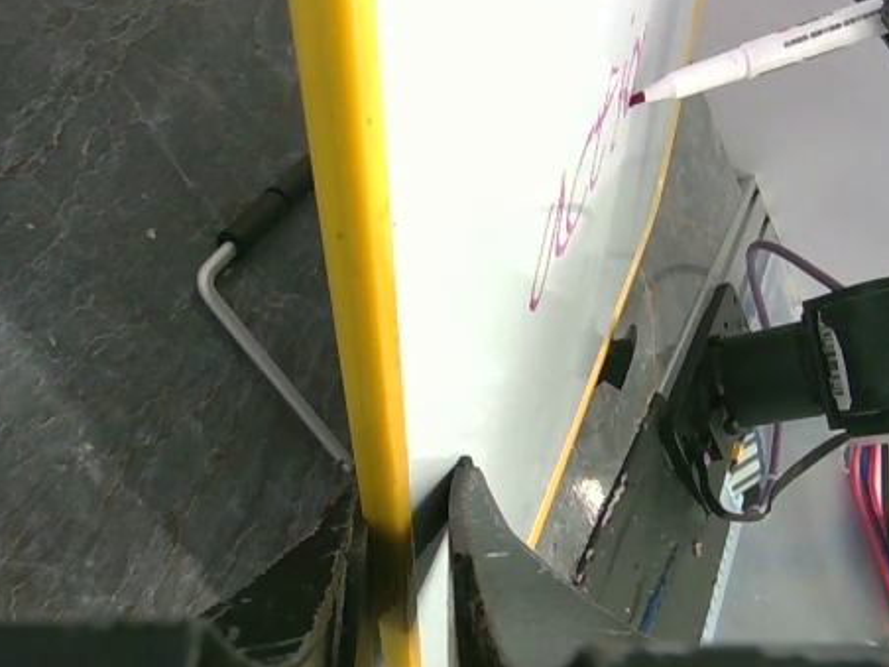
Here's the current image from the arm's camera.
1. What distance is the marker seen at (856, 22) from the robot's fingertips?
The gap is 18.1 cm.
